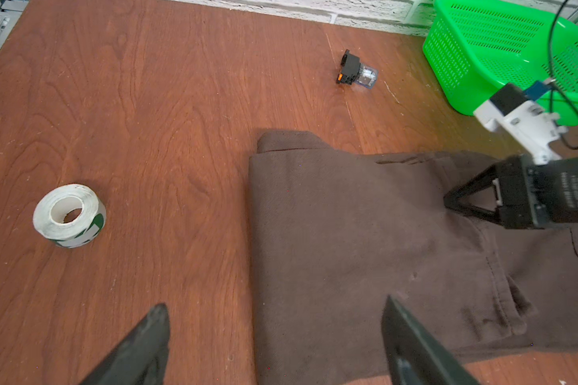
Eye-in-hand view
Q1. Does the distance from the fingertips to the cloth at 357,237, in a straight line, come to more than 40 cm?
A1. no

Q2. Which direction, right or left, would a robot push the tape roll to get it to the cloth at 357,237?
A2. right

